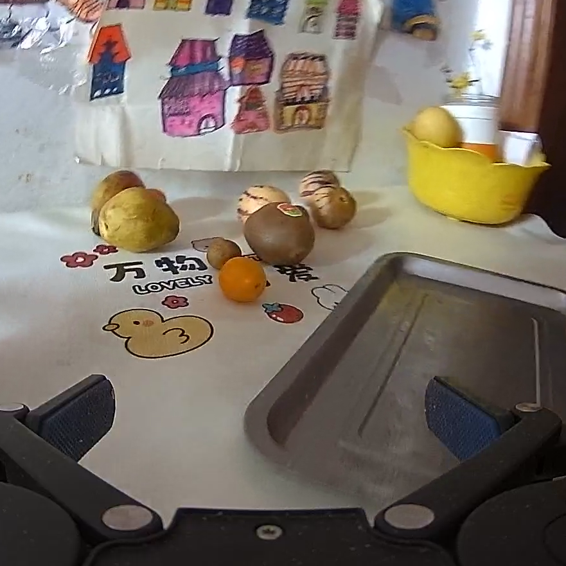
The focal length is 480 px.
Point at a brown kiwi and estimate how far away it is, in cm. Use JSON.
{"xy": [280, 230], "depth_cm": 39.7}
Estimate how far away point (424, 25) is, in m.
0.607
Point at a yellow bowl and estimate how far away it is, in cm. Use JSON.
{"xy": [462, 184], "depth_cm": 54.2}
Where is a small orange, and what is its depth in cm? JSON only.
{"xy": [244, 280], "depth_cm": 34.3}
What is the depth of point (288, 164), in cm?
59.2
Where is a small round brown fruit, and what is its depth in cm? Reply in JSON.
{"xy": [333, 207], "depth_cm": 49.8}
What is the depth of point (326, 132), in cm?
60.2
